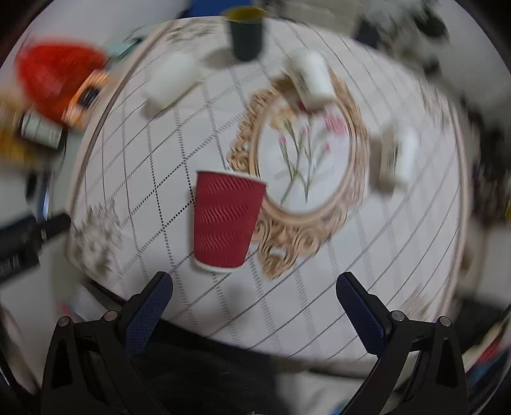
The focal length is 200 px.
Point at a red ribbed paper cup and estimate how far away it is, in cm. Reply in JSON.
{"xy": [227, 200], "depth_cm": 20.5}
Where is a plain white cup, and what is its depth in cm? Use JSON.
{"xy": [307, 69], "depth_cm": 22.5}
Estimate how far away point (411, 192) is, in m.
0.284
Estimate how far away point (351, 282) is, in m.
0.094
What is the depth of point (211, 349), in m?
0.270
